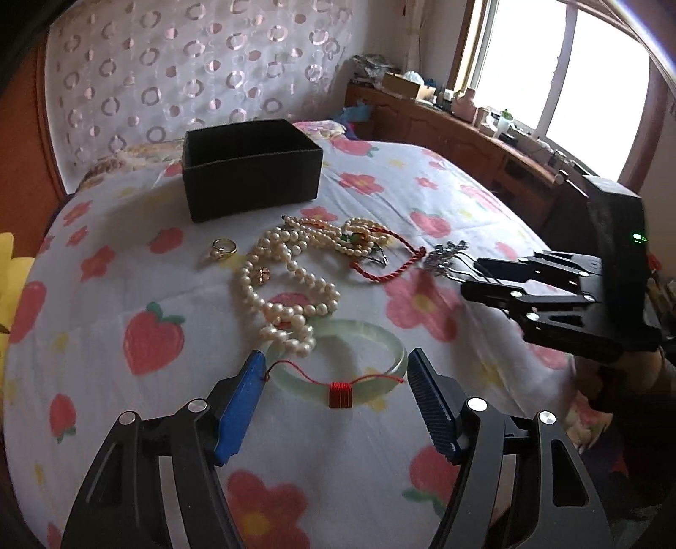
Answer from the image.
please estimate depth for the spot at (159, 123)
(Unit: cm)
125.7

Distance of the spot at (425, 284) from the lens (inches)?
8.0

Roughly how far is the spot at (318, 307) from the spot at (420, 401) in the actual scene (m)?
0.092

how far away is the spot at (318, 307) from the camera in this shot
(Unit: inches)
6.7

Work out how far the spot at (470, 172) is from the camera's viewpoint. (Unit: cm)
121.5

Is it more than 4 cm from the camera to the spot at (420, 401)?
Yes.

